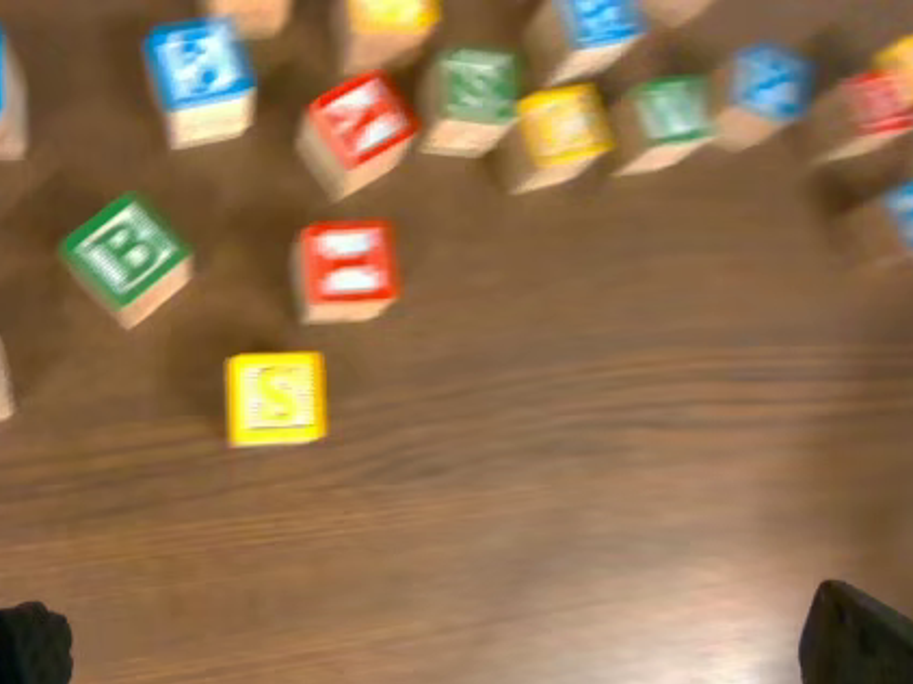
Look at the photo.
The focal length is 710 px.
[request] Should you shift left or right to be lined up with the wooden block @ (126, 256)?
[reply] left
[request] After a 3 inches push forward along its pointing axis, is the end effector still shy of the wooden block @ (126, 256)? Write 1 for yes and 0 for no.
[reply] 1
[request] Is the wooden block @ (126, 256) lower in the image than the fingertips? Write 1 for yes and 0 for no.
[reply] 0
